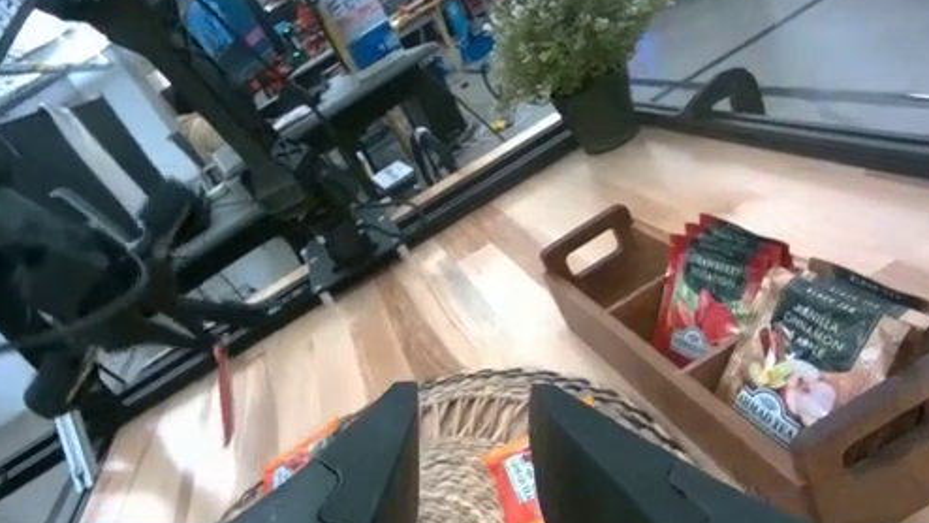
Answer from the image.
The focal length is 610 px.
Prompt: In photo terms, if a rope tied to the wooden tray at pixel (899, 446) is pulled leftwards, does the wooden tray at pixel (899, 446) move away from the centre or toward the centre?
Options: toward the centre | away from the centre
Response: toward the centre

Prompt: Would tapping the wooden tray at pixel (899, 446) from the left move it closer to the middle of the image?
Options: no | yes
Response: no

